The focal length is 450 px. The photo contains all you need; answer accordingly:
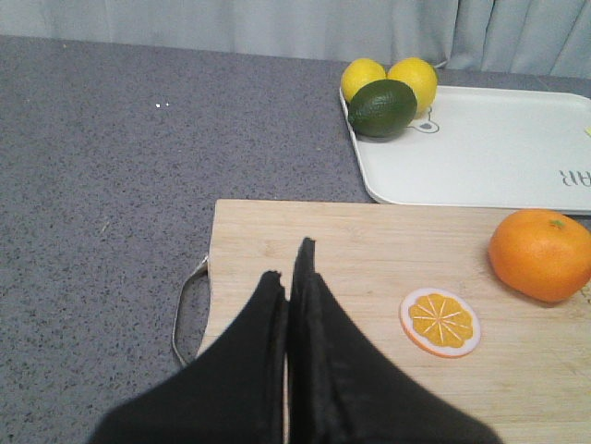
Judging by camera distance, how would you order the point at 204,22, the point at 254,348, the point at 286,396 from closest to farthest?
the point at 254,348
the point at 286,396
the point at 204,22

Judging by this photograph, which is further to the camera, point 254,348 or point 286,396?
point 286,396

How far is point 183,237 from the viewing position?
0.39m

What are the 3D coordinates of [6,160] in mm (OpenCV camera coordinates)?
(-285, -40, 450)

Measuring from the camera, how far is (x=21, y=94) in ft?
1.79

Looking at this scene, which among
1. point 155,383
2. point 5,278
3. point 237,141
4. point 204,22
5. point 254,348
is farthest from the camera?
point 204,22

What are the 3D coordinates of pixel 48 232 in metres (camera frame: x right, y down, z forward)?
(-0.208, 0.026, 0.383)

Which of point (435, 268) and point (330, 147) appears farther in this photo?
point (330, 147)

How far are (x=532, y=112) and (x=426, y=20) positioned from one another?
20.6 cm

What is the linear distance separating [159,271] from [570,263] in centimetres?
30.9

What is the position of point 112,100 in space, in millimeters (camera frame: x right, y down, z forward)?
(-225, -123, 557)

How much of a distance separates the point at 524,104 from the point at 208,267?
532mm

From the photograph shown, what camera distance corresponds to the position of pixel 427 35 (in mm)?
704

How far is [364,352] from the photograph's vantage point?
3.20 inches

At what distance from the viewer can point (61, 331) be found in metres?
0.32

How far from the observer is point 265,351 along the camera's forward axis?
0.261 feet

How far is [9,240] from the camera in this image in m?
0.37

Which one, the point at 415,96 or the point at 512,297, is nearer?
the point at 512,297

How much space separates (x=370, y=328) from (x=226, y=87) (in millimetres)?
406

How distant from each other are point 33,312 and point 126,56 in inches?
17.18

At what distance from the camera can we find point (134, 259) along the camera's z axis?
1.211 feet

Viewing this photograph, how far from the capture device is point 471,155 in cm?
53.6

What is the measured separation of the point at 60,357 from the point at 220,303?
0.353ft
